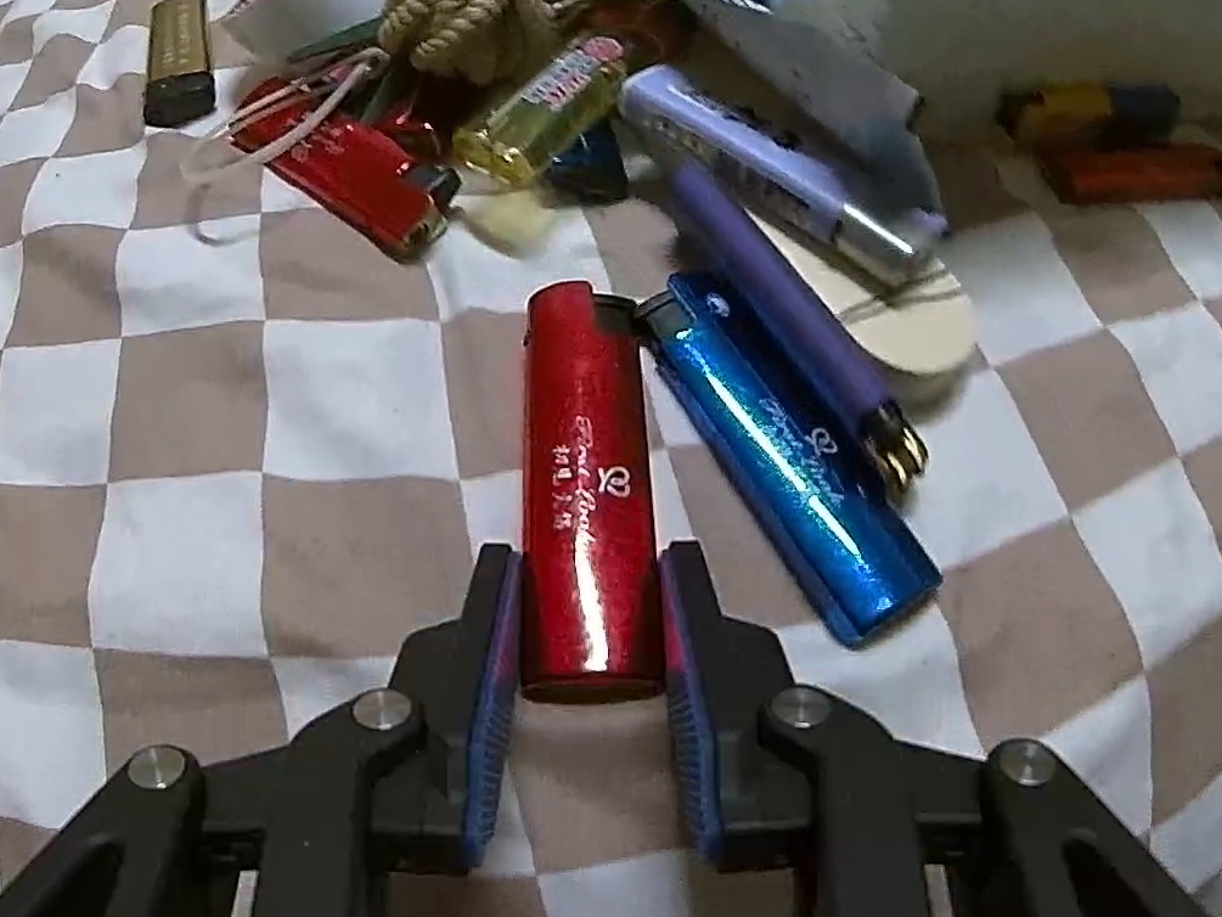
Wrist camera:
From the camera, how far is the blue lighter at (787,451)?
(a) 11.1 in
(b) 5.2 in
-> b
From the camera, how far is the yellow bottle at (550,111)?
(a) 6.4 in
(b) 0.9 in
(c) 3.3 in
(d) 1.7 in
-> a
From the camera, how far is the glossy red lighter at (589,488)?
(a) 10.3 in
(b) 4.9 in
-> b
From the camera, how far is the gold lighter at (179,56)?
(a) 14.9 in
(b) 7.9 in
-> b
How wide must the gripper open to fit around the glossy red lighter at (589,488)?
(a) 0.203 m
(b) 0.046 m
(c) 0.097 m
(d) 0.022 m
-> d
